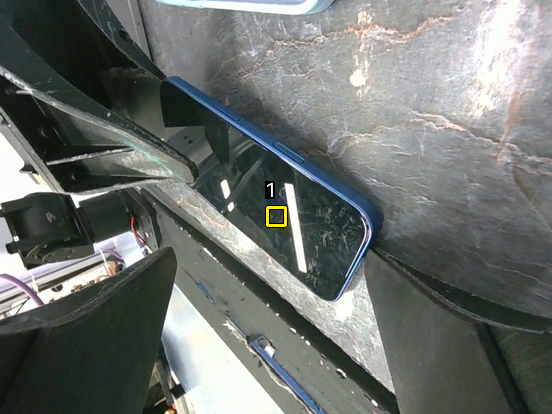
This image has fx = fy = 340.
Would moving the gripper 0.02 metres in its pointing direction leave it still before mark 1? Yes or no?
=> Yes
